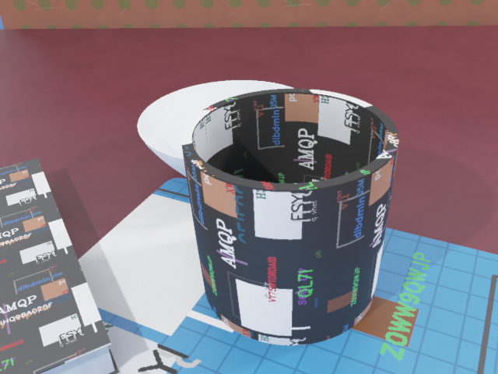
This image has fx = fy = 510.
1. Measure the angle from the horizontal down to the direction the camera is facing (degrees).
33
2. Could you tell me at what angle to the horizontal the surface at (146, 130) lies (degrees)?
60
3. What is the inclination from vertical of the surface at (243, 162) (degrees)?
1
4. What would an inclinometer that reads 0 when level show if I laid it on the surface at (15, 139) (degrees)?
0
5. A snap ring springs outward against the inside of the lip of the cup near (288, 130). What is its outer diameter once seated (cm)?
8.8
